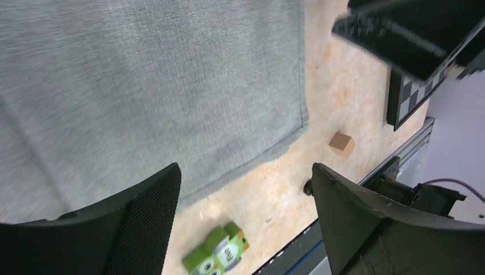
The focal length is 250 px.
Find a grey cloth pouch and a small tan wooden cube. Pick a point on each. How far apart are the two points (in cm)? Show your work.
Grey cloth pouch: pixel (148, 83), depth: about 18.1 cm
Small tan wooden cube: pixel (342, 143), depth: about 36.0 cm
Difference across the image: about 21.7 cm
Depth difference = 36.0 - 18.1 = 17.9 cm
Straight-line distance = sqrt(difference across the image^2 + depth difference^2) = sqrt(21.7^2 + 17.9^2) = 28.1 cm
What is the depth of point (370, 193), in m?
0.098
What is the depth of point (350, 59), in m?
0.335
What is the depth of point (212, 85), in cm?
21.4
